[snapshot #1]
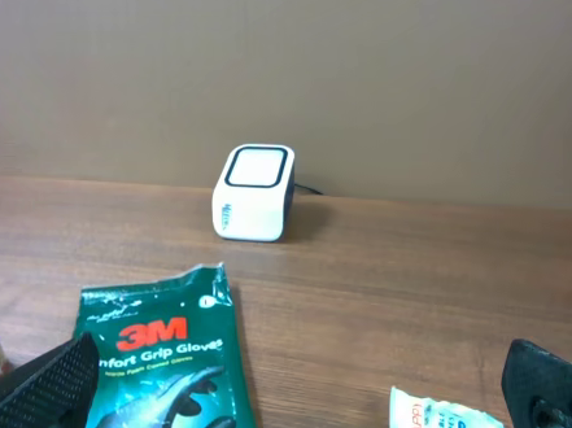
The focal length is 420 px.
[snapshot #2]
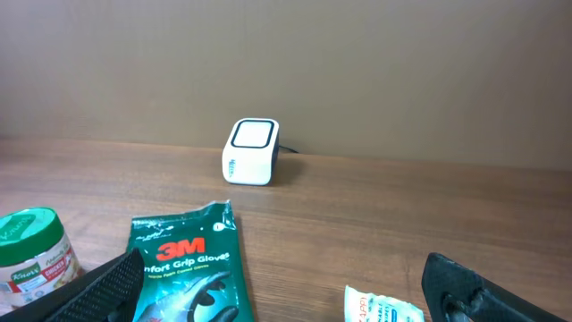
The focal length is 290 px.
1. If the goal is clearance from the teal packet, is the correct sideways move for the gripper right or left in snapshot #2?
Right
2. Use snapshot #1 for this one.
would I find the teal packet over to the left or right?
Left
